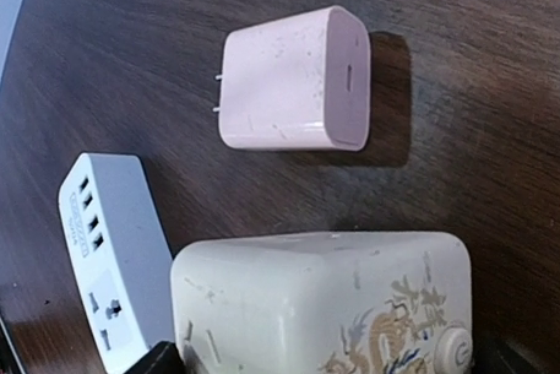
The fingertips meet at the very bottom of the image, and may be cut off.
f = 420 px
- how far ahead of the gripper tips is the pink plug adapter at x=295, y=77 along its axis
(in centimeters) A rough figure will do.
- about 5 centimeters
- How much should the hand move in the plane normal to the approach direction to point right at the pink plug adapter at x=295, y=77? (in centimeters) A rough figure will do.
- left by 1 centimeter, then up by 6 centimeters
